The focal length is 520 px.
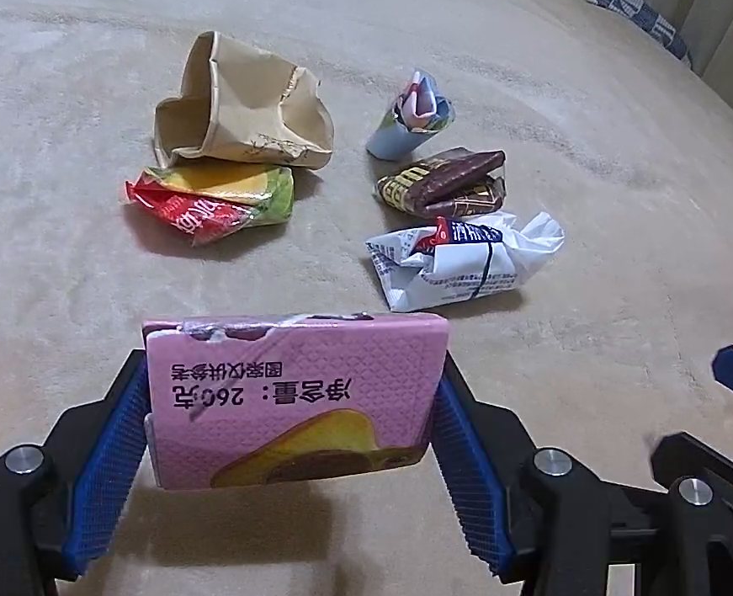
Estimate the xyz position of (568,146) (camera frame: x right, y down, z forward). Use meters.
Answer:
(0.163, -0.114, 0.379)

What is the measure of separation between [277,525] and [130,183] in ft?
0.529

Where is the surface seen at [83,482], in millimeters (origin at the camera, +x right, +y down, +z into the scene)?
(-43, 31, 70)

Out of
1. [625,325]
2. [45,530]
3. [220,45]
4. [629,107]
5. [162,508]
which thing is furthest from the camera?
[629,107]

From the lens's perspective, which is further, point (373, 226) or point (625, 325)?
point (625, 325)

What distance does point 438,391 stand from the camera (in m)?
0.110

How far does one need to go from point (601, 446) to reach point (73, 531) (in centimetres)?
23.6

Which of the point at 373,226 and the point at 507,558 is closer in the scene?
the point at 507,558

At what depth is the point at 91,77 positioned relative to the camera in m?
0.240

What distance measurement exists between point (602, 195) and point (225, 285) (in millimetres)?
285

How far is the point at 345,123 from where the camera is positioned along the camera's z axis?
0.297 metres

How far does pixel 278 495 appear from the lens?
165 millimetres

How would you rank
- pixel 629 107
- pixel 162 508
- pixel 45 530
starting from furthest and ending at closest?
pixel 629 107 → pixel 162 508 → pixel 45 530

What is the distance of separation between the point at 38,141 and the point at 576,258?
1.009 feet

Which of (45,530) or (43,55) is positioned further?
(43,55)

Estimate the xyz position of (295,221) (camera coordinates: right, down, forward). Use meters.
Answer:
(-0.033, -0.035, 0.240)

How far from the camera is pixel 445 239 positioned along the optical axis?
21.1 centimetres

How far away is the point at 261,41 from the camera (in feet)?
1.024

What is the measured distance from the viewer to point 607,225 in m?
0.332

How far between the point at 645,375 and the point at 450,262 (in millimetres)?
152

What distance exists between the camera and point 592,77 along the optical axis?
50.7 centimetres

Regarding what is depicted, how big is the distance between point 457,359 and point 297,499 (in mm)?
97

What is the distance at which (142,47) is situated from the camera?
26.8cm
